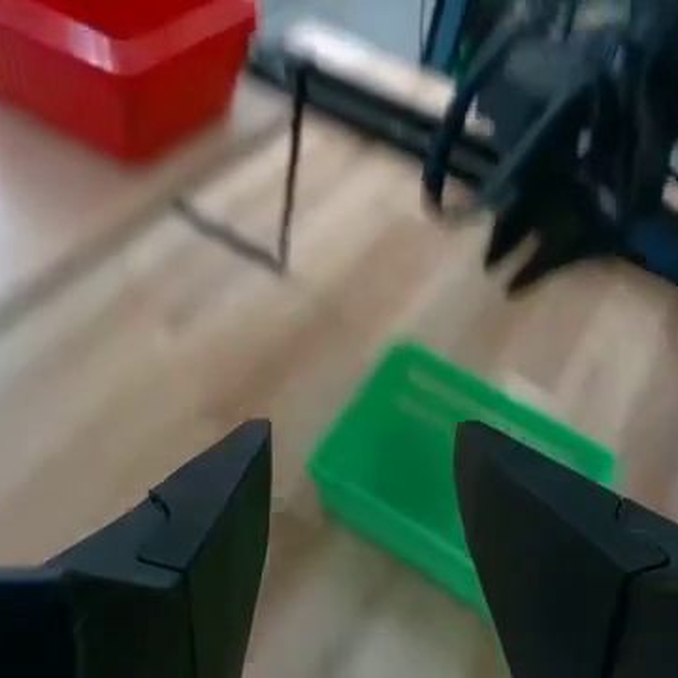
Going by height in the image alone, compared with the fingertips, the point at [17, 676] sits lower.
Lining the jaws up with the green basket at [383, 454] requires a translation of 3.2 centimeters right and 15.6 centimeters down.
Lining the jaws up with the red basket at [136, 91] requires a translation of 10.1 centimeters left and 7.0 centimeters up.
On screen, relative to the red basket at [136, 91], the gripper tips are lower.
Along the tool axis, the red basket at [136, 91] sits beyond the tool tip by 22.7 centimeters.
